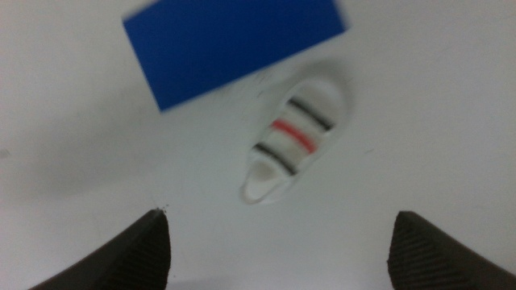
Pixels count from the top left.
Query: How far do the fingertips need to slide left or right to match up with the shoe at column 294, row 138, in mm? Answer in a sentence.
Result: For the fingers to line up with the shoe at column 294, row 138, the hand should shift 19 millimetres to the right.
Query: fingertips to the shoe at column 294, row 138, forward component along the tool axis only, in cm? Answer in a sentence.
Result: The approach depth from the fingertips to the shoe at column 294, row 138 is about 14.8 centimetres.
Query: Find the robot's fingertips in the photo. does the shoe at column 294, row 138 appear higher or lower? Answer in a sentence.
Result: The shoe at column 294, row 138 is higher in the photo.
